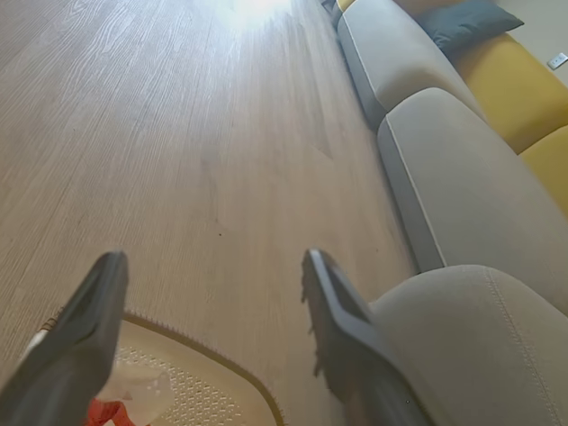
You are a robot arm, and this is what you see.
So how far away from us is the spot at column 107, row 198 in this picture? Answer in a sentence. The estimated depth of the spot at column 107, row 198 from the camera is 71.1 cm.
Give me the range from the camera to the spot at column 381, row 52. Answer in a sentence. The depth of the spot at column 381, row 52 is 215.5 cm.
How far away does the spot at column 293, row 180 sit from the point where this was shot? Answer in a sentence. Measured from the camera, the spot at column 293, row 180 is 122.2 cm away.
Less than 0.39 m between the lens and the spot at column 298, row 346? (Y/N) N
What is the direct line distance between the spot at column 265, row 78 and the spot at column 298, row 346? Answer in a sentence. Going straight from the spot at column 265, row 78 to the spot at column 298, row 346 covers 100.7 cm.
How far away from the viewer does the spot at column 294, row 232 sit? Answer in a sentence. The depth of the spot at column 294, row 232 is 106.2 cm.
